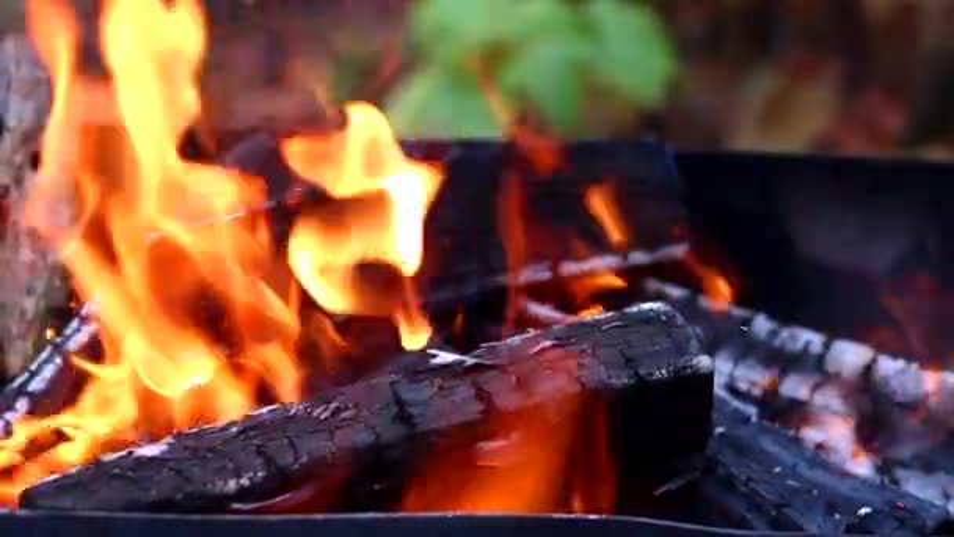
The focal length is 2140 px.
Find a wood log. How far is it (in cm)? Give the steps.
Position in the image: (421, 416)
Edges: (21, 496), (708, 360)
Span in the image = sqrt((708 - 21)^2 + (496 - 360)^2) = 700 px
Physical span: about 29.0 cm
Distance = focal length * physical span / span in the image = 2140 * 29.0 / 700 = 88.7 cm
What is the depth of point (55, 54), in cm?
108.5
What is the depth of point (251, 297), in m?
1.026
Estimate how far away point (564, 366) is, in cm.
91.0
